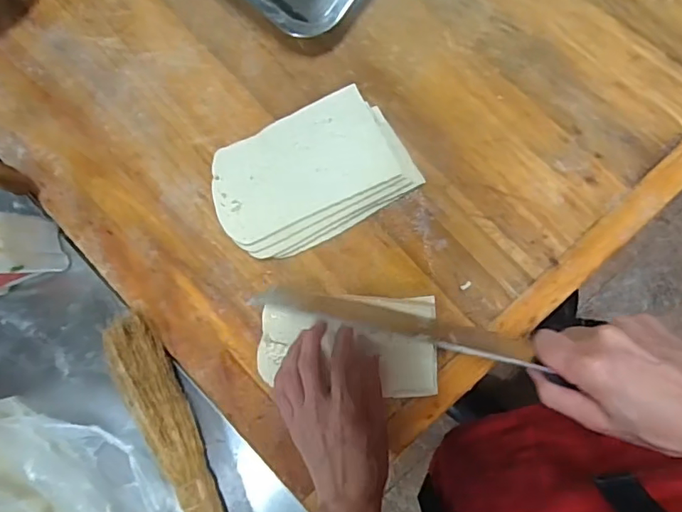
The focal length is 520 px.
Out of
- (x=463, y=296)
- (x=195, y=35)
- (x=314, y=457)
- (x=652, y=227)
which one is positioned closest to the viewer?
(x=314, y=457)

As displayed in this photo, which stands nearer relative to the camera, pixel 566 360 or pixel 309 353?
pixel 566 360

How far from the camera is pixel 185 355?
50.8cm

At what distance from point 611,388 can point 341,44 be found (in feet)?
1.198

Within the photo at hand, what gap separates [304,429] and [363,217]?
0.185 m

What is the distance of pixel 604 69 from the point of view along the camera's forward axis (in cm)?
44.4

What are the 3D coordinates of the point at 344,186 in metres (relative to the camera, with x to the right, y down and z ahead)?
(0.003, -0.058, 0.438)

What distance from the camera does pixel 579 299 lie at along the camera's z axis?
1.224 m

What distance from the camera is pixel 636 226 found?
0.433 metres

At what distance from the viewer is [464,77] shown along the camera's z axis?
466 mm

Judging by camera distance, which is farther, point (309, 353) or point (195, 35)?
point (195, 35)

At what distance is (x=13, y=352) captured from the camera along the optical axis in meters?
0.576

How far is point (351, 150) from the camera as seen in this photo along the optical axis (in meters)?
0.437

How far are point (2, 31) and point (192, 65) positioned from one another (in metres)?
0.217

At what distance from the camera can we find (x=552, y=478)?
1.483 ft

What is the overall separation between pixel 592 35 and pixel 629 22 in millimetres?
33

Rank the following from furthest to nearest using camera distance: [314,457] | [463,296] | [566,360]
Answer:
[463,296] → [314,457] → [566,360]

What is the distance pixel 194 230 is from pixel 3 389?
0.969 feet

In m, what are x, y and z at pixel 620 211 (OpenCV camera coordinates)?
(0.237, -0.038, 0.438)

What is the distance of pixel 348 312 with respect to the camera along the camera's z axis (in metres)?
0.467

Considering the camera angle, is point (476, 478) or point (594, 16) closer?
point (594, 16)

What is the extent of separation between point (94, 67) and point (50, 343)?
0.290 metres

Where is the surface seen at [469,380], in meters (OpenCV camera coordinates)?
(0.114, 0.110, 0.460)
